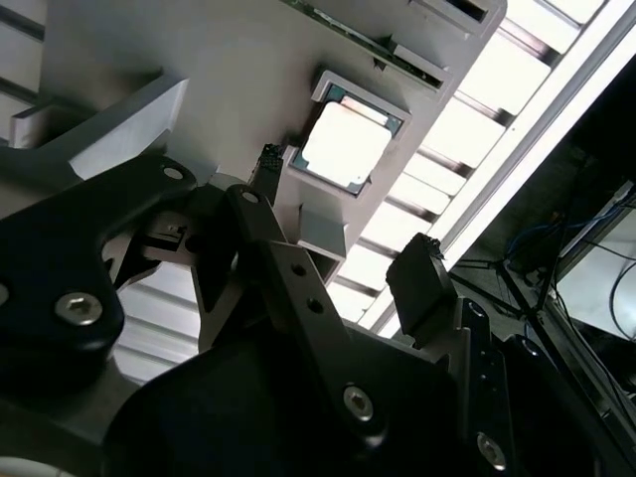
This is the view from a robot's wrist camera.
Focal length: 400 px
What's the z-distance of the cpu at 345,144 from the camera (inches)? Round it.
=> Its depth is about 9 in.
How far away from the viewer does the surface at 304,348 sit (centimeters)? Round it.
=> Looks like 7 cm.
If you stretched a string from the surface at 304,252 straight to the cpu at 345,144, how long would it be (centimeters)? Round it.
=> 15 cm
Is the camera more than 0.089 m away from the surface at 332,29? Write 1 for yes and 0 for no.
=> 1
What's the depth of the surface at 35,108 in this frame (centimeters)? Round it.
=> The camera is 21 cm from the surface at 35,108.
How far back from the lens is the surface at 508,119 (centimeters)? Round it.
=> About 25 cm from the camera.
